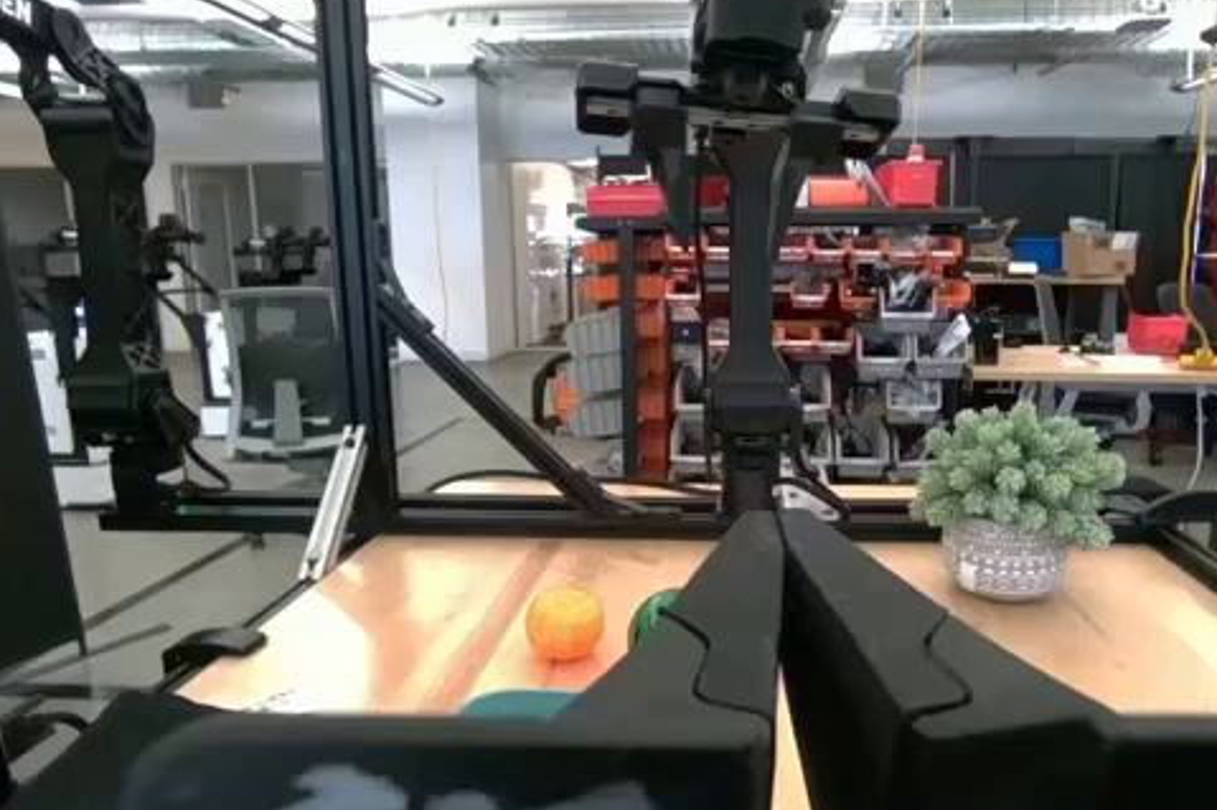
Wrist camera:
| width of the orange ball in scene | 5 cm |
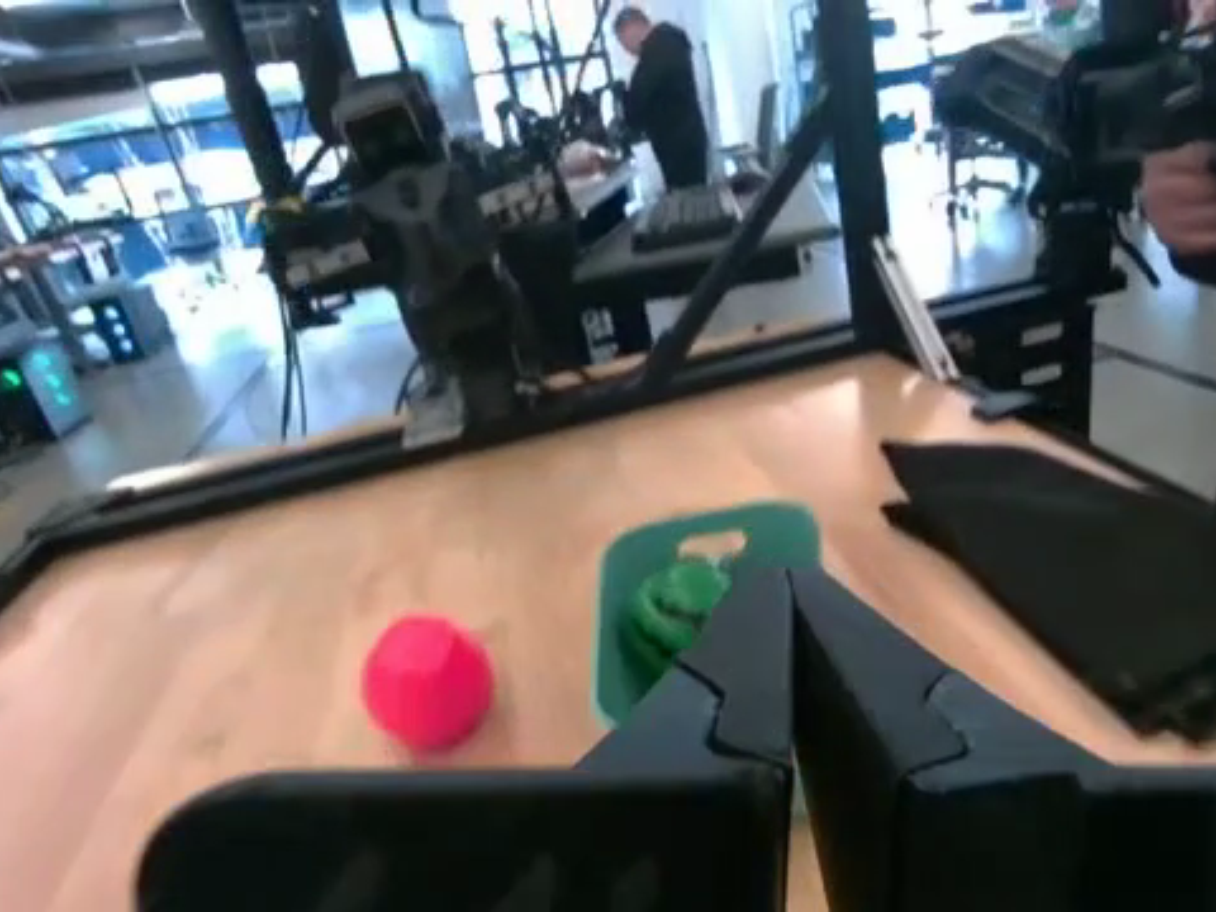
| width of the red ball in scene | 6 cm |
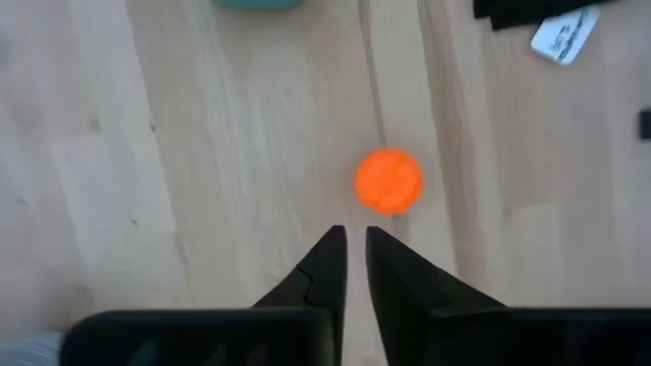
| width of the small orange ball in scene | 5 cm |
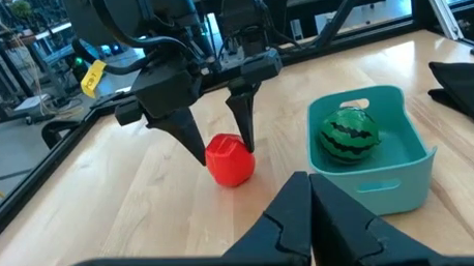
| width of the dark green striped watermelon ball near <348, 136> in scene | 6 cm |
